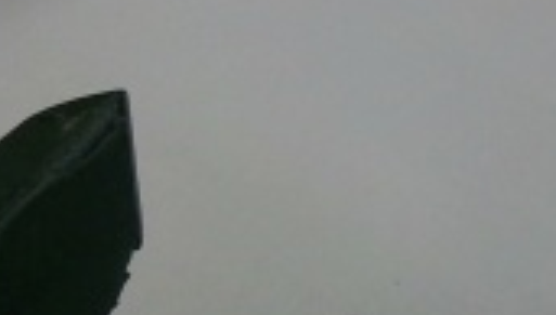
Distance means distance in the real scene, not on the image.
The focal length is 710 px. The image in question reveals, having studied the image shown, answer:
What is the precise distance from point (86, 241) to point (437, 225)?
0.17 meters

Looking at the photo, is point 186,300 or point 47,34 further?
point 47,34

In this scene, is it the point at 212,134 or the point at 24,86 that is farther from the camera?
the point at 24,86

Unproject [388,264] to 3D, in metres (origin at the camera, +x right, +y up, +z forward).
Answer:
(0.035, -0.033, 0.223)

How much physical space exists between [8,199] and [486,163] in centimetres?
19.8

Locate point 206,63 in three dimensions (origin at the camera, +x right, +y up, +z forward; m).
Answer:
(-0.028, 0.038, 0.290)

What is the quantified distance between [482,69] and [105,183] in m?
0.21

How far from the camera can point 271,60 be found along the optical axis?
0.29 meters

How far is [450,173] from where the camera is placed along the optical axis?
0.24 metres

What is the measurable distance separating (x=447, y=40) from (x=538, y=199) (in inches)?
3.28

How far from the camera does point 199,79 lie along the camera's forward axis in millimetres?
284

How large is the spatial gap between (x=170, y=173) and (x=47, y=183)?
185 millimetres

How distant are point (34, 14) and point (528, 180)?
22.2 centimetres

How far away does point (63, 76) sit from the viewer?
0.29 m

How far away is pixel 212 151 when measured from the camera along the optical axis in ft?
0.85

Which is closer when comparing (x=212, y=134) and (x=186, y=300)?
(x=186, y=300)

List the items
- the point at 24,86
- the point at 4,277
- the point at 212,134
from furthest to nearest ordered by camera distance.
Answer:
the point at 24,86, the point at 212,134, the point at 4,277

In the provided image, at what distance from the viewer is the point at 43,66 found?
0.985 feet

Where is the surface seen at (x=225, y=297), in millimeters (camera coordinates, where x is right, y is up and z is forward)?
(-14, -42, 224)

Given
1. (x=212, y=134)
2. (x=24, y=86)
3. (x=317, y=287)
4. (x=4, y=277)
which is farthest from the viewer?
(x=24, y=86)

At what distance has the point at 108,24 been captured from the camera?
1.027 feet

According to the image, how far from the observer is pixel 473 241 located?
22.4 cm

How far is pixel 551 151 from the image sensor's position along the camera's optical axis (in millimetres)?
241
